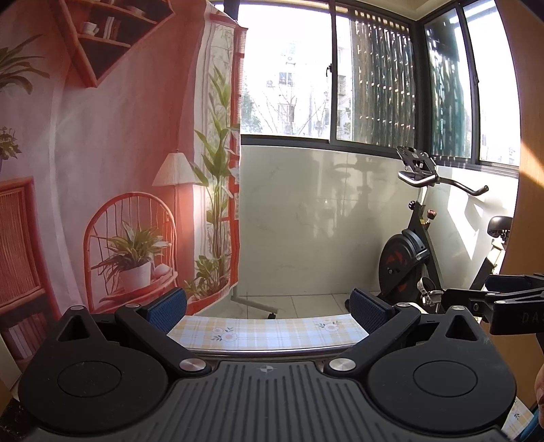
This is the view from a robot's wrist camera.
Tell me the distance between the camera and the surface at (66, 255). A rough figure will do. -> 21 inches
Camera-wise, the surface at (347, 32) or the surface at (154, 347), which is closer? -> the surface at (154, 347)
Who's farther from the camera here, the surface at (367, 364) or the surface at (414, 170)? -> the surface at (414, 170)
Find how much deeper the surface at (379, 220) is than the surface at (78, 356) in this image. A rough figure will do. -> 62 inches
How far is it from the surface at (154, 347) over to the surface at (379, 220)? A rough figure will do. -> 70 inches
